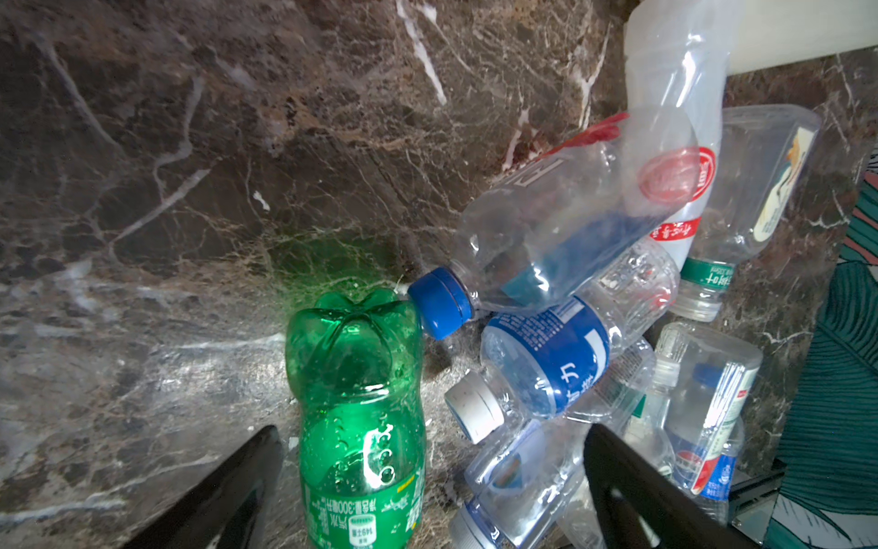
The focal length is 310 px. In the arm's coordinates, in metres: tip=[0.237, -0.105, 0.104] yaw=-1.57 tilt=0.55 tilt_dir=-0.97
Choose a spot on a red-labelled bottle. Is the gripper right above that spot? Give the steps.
Red-labelled bottle: pixel (675, 71)
Spot straight below the gripper: (391, 381)
Gap right in the image ≈ 0.180 m
Gap up in the image ≈ 0.141 m
Image right, in the arm's axes = (cos(yaw), sin(yaw)) = (cos(-1.57), sin(-1.57)) = (0.001, -1.000)
Image up, in the arm's axes = (-sin(yaw), cos(yaw)) = (1.000, 0.001)
Move = gap right * image right + gap up * image up = 0.180 * (0.001, -1.000) + 0.141 * (1.000, 0.001) = (0.141, -0.180) m
Target = tip + move = (0.237, -0.105) + (0.141, -0.180) = (0.378, -0.285) m
Distance to move = sqrt(0.141^2 + (-0.180)^2) = 0.229 m
Lined up (within 0.02 m)? 0.229 >= 0.02, so no
